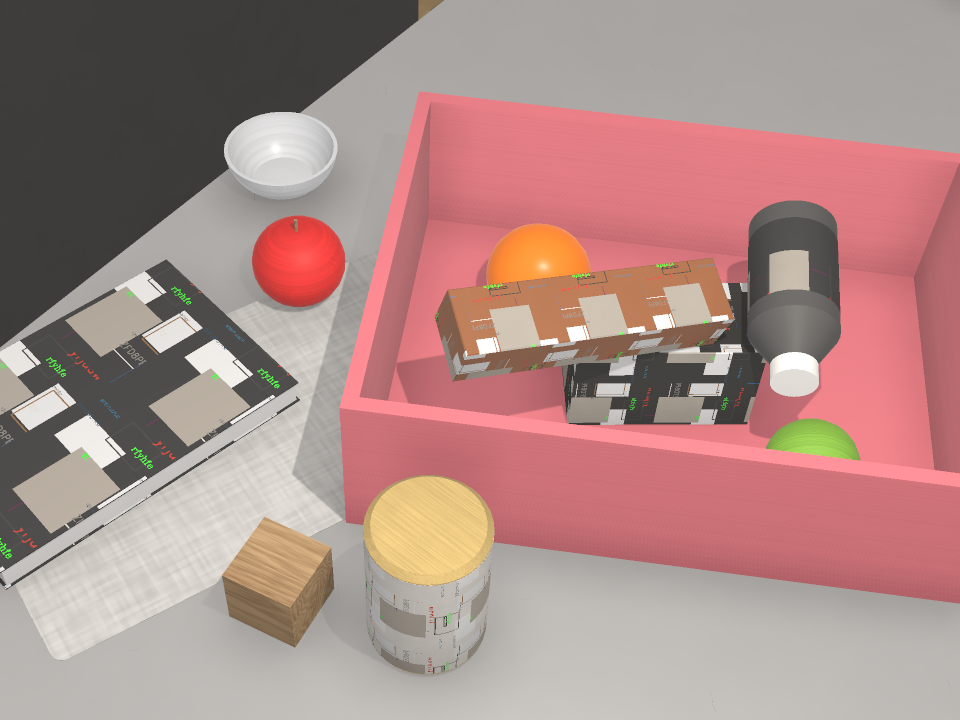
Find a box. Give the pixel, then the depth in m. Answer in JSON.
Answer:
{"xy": [581, 318], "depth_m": 0.854}

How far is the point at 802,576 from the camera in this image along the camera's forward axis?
0.89 meters

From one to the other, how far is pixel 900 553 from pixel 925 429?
0.15 metres

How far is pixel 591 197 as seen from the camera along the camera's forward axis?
3.456ft

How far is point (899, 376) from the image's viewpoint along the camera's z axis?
1005mm

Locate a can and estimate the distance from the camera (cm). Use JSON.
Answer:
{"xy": [427, 573], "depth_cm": 75.6}

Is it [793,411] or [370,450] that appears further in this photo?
[793,411]

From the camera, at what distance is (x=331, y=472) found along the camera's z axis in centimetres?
93.2

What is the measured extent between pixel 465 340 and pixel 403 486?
0.320 feet

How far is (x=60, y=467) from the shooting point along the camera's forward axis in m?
0.90

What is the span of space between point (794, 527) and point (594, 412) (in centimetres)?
16.9

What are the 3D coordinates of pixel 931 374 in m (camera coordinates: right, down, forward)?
(0.322, 0.010, 0.988)

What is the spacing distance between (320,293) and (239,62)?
62.5 centimetres

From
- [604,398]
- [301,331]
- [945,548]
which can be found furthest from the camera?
[301,331]

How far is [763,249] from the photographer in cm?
90.5

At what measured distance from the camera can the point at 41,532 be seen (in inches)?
34.17

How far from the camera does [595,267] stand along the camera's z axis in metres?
1.06

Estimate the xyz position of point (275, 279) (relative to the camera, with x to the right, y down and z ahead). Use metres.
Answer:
(-0.146, -0.057, 0.989)

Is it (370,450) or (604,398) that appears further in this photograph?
(604,398)
